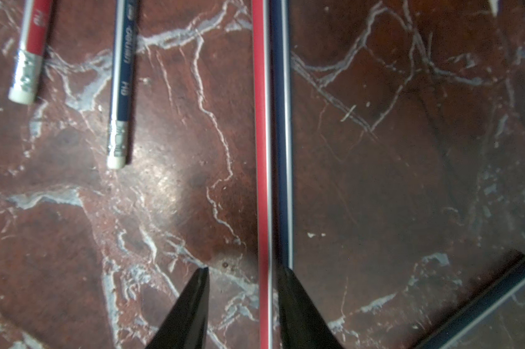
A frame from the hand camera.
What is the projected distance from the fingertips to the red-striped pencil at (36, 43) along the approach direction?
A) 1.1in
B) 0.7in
A
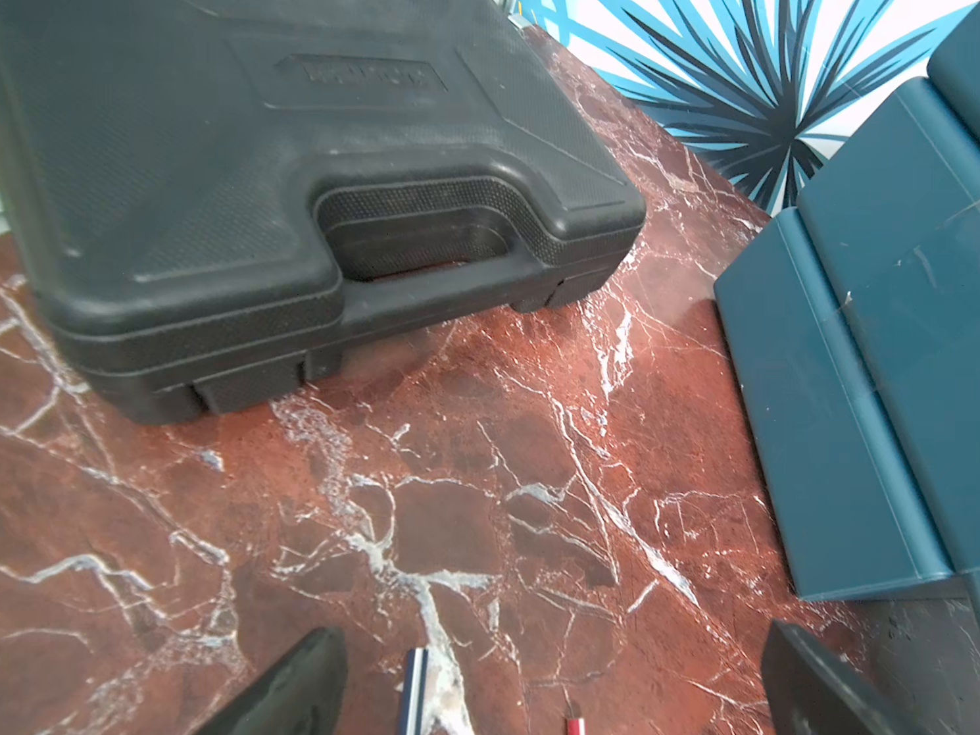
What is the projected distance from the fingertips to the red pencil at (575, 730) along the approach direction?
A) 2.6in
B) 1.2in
B
